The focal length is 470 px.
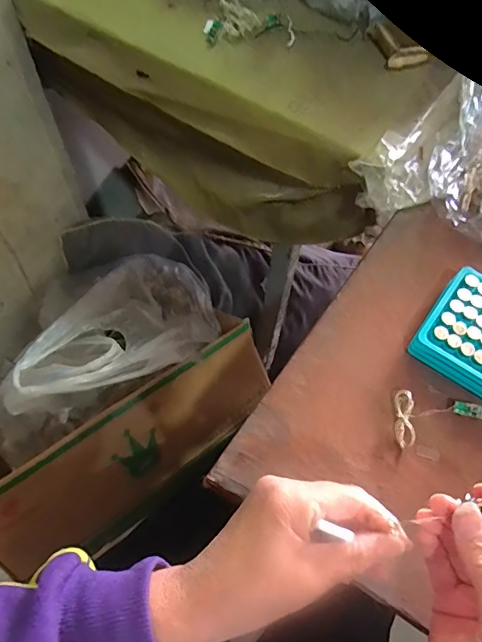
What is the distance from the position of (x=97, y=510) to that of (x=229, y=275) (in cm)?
47.5

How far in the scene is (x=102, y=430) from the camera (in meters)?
0.571

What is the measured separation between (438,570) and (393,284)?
0.790 ft

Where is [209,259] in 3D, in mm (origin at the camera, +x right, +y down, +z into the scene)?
(-58, -110, 876)

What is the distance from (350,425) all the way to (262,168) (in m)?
0.318

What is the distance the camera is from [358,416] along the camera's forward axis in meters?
0.344

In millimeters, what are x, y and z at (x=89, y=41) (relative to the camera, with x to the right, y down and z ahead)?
(-169, -309, 559)

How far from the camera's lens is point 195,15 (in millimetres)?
559

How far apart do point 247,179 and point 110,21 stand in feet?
0.736

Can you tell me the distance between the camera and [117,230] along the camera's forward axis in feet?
2.710

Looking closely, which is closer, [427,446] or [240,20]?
[427,446]

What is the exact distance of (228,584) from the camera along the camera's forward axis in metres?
0.220

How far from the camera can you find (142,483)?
0.610m

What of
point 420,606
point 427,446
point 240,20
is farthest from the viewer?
point 240,20

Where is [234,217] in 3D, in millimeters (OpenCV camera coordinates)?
(-8, -125, 590)

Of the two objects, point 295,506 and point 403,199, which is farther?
point 403,199

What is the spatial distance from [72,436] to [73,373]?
0.424 ft

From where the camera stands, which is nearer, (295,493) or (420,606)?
(295,493)

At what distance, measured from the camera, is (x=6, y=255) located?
0.713 m

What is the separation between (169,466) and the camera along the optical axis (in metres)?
0.624

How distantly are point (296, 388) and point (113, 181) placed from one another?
1046 mm

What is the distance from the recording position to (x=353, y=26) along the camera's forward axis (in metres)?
0.551

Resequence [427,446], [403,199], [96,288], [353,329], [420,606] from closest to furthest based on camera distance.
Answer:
[420,606], [427,446], [353,329], [403,199], [96,288]
